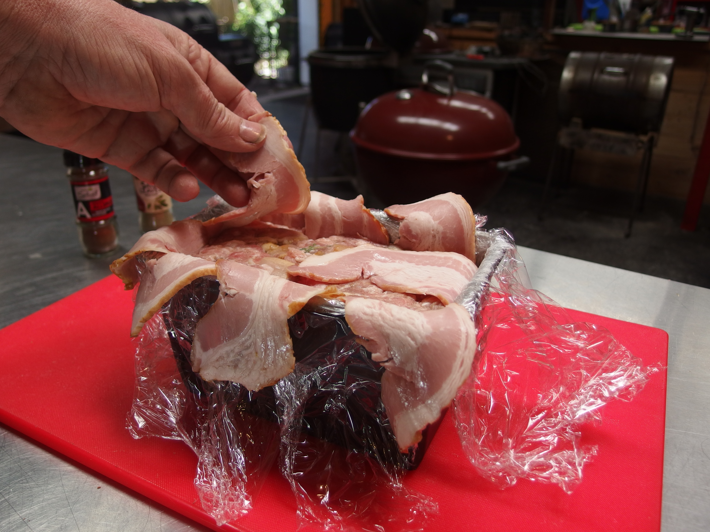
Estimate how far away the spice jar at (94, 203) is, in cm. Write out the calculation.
Edge pixels: (80, 154), (102, 256)
True size ≈ 10.9 cm
Size in the image = sqrt((102 - 80)^2 + (256 - 154)^2) = 104 px
Focal length ≈ 570 px
Distance from the camera = focal length * true size / size in the image = 570 * 10.9 / 104 = 59.7 cm
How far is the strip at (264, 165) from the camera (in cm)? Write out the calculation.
Edge pixels: (258, 113), (258, 218)
True size ≈ 6.8 cm
Size in the image = 218 - 113 = 105 px
Distance from the camera = focal length * true size / size in the image = 570 * 6.8 / 105 = 36.9 cm
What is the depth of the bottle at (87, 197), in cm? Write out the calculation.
Edge pixels: (81, 154), (102, 255)
True size ≈ 10.9 cm
Size in the image = sqrt((102 - 81)^2 + (255 - 154)^2) = 103 px
Distance from the camera = focal length * true size / size in the image = 570 * 10.9 / 103 = 60.3 cm
